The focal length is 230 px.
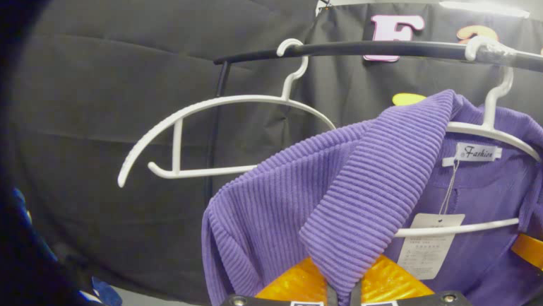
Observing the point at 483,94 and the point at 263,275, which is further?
the point at 483,94

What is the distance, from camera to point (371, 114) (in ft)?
2.90

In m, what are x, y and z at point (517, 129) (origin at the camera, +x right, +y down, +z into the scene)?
(0.195, -0.016, 0.098)

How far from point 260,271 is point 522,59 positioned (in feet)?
0.97

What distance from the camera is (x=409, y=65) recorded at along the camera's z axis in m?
0.79

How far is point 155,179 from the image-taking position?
0.88 metres

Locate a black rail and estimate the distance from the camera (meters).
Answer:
(421, 49), 0.157 meters

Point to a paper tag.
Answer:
(424,257)

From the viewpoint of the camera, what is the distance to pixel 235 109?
3.220ft

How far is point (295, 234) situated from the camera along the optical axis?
0.472ft

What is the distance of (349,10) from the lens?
1.02 metres

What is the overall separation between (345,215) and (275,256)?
78 mm

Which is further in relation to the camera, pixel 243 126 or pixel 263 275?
pixel 243 126

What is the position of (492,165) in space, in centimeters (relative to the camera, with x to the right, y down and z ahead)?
(17.1, 1.7, 11.4)

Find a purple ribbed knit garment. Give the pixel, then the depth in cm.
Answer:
(372,178), 10.0 cm

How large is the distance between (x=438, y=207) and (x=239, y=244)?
153mm

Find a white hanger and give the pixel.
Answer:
[488,125]

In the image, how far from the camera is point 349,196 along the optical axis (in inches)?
4.08

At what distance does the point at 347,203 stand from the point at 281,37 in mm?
1193

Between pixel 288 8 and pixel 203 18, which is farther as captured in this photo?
pixel 288 8

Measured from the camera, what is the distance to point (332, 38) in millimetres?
1043
